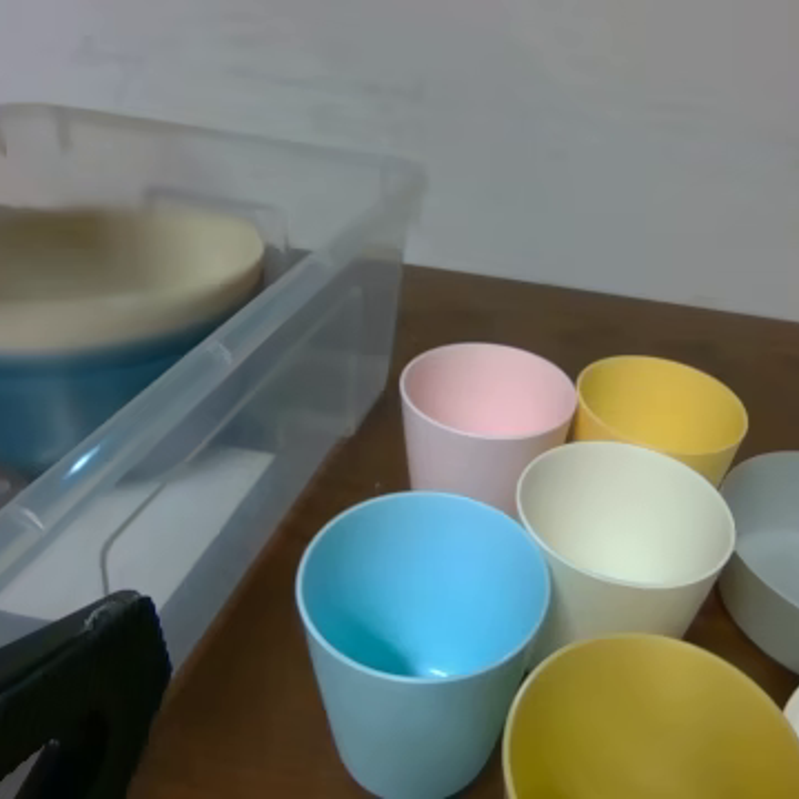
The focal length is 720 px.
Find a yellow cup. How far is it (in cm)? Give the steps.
Location: (644, 720)
Endpoints: (509, 716), (782, 716)
Size in pixels = 782 − 509 = 273 px
Actual size ≈ 7.3 cm
Distance = focal length × actual size ÷ size in pixels = 720 × 7.3 ÷ 273 = 19.3 cm
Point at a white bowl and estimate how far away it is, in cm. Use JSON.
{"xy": [43, 280], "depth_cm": 38.2}
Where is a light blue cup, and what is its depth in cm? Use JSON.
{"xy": [422, 575], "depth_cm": 26.7}
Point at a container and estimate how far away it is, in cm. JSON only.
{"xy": [145, 518], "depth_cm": 21.5}
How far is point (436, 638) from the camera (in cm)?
27.9
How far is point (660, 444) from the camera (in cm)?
36.1
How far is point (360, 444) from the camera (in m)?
0.409
